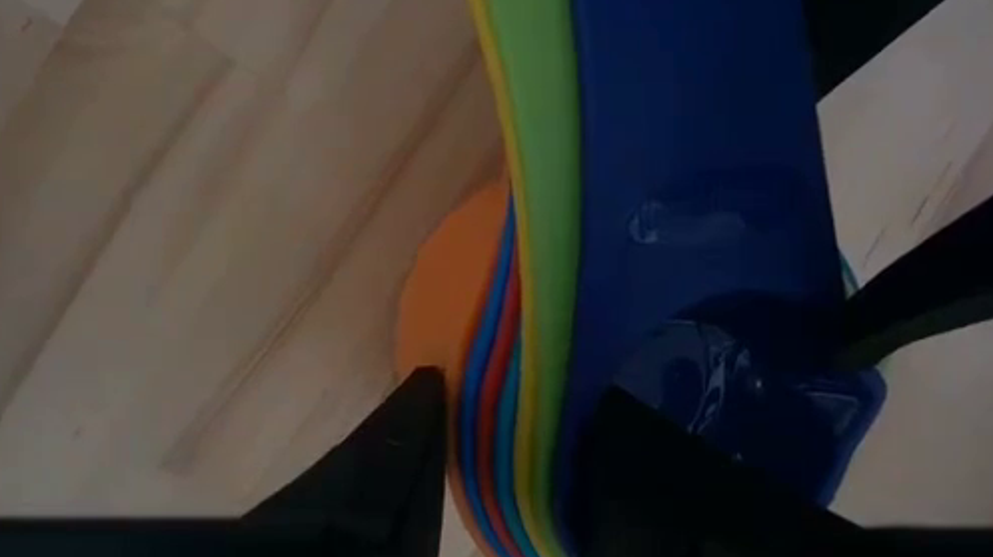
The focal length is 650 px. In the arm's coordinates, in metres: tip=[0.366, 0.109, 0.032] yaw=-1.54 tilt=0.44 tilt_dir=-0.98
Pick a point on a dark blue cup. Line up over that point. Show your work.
Dark blue cup: at (688, 162)
Going straight down, the gripper lands at: (424, 348)
Gap right in the image ≈ 0.011 m
Gap up in the image ≈ 0.038 m
Image right, in the arm's axes = (cos(yaw), sin(yaw)) = (cos(-1.54), sin(-1.54)) = (0.031, -1.000)
Image up, in the arm's axes = (-sin(yaw), cos(yaw)) = (1.000, 0.031)
Move = gap right * image right + gap up * image up = 0.011 * (0.031, -1.000) + 0.038 * (1.000, 0.031) = (0.038, -0.010) m
New position = tip + move = (0.366, 0.109) + (0.038, -0.010) = (0.404, 0.099) m
Length of the move = sqrt(0.038^2 + (-0.010)^2) = 0.039 m
Already lined up (within 0.02 m)? 0.039 >= 0.02, so no
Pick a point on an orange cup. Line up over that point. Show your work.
Orange cup: at (440, 294)
Going straight down, the gripper lands at: (424, 348)
Gap right in the image ≈ -0.007 m, ignoring height (the point only appears right of the landing spot because of the viewpoint)
Gap up in the image ≈ 0.016 m
Image right, in the arm's axes = (cos(yaw), sin(yaw)) = (cos(-1.54), sin(-1.54)) = (0.031, -1.000)
Image up, in the arm's axes = (-sin(yaw), cos(yaw)) = (1.000, 0.031)
Move = gap right * image right + gap up * image up = -0.007 * (0.031, -1.000) + 0.016 * (1.000, 0.031) = (0.016, 0.007) m
New position = tip + move = (0.366, 0.109) + (0.016, 0.007) = (0.382, 0.116) m
Length of the move = sqrt(0.016^2 + 0.007^2) = 0.017 m
Already lined up (within 0.02 m)? 0.017 < 0.02, so yes
